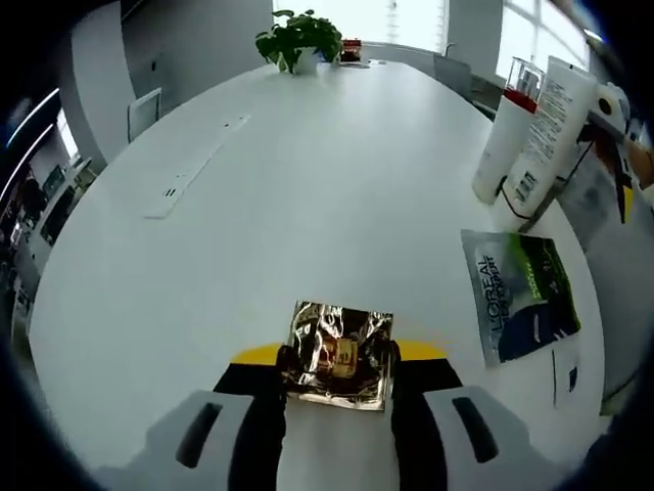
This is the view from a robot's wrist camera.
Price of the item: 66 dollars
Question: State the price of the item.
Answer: The price of the item is 66 dollars.

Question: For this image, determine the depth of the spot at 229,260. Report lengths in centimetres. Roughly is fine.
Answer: About 16cm

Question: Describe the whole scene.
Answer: A gripper with black and yellow fingers holds a shiny foil packet over a long white table in a bright room. On the right of the table are two mostly white bottles and a L'Oréal packet in grey, green and dark colours. A leafy green plant stands at the far end, near bright windows.

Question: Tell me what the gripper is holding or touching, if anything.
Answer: The gripper is holding a shiny gold foil sachet between its jaws.

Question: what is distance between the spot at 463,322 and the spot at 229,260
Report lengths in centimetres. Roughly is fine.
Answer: About 18cm

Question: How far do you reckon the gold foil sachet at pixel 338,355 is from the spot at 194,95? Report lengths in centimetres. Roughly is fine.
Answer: About 304cm

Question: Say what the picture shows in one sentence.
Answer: The picture shows a gripper holding a small metallic packet over a white table with bottles, another packet and a potted plant on it.

